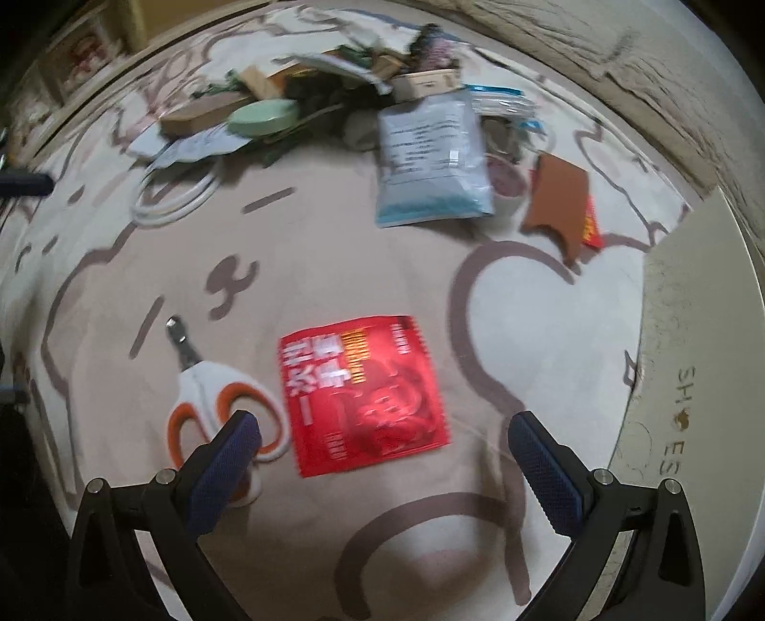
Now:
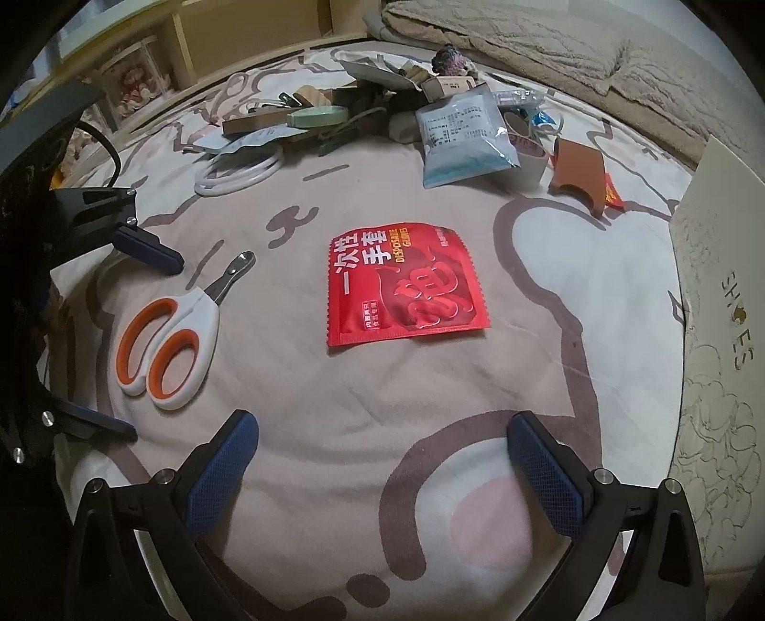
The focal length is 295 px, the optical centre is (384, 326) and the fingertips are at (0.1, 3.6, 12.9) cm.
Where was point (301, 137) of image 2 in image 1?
[242, 147]
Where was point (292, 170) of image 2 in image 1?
[232, 190]
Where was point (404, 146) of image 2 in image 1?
[359, 157]
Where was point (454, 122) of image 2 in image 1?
[422, 139]
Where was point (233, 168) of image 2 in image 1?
[169, 182]
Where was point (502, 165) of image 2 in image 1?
[472, 211]
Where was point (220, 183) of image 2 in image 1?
[155, 212]
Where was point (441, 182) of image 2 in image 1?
[397, 222]
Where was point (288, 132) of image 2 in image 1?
[226, 145]
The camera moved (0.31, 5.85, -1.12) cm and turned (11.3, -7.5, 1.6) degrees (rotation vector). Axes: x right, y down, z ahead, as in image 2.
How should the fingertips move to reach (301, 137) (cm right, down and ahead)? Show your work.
In image 1: (242, 147)
Lens distortion: significant, but it mostly cancels in the depth
Corrected for the turn = (242, 147) rotated by (-11.3, 7.5, -1.6) degrees = (294, 228)
Shift in y = 228 - 137 = 91 px
Pixels from centre = 228 - 326 = -98 px
Depth = (focal length * move down - pixels from centre * move ahead) / shift = (295 * 5.85 - (-98) * (-1.12)) / 91 = (1725.75 - 109.76) / 91 = 1615.99 / 91 = 17.8 cm
Right of the camera ~ -6.1 cm
Down from the camera ~ -13.9 cm
From the fingertips = (right, down, depth) - fingertips = (-6.1, -13.9, 17.8) - (0.1, 3.6, 12.9) = (-6.2, -17.5, 4.9) cm
Is that point where the fingertips would close? no
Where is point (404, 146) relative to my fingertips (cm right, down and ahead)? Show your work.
In image 1: (359, 157)
Lens distortion: too large to triangulate
Depth by eye ~ 20.2 cm
Right of the camera ~ 1.5 cm
Down from the camera ~ -14.3 cm
From the fingertips = (right, down, depth) - fingertips = (1.5, -14.3, 20.2) - (0.1, 3.6, 12.9) = (1.4, -17.9, 7.3) cm
Is that point where the fingertips would close? no
